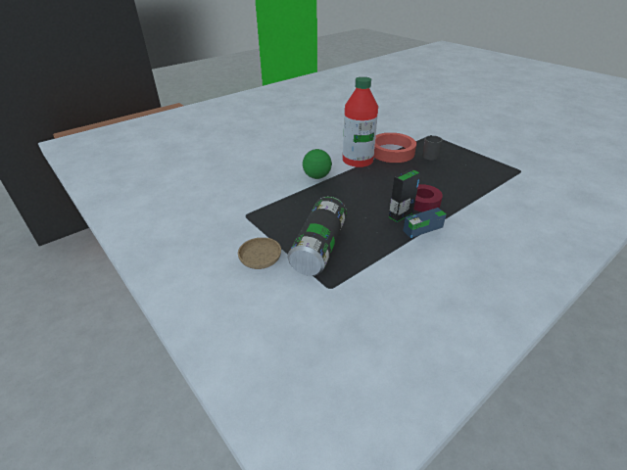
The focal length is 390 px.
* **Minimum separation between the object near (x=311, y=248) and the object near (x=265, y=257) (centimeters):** 2.1
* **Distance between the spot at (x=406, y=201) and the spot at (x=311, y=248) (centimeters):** 20.3
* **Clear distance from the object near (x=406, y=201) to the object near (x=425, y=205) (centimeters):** 1.1
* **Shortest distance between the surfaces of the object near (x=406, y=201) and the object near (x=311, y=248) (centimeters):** 7.7
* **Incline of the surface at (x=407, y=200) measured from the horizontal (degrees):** 90
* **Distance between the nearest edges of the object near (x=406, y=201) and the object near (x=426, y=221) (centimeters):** 2.3
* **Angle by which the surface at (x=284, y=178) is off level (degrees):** 0
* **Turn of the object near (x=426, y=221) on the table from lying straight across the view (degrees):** 25
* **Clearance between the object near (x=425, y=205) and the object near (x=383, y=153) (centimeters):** 12.0
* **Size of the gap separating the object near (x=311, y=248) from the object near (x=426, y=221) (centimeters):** 9.1
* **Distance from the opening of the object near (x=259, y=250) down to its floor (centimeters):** 1.0
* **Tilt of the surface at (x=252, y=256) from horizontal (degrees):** 0
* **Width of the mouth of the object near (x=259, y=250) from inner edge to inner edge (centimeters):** 5.9
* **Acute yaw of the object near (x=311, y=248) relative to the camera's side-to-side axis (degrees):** 72
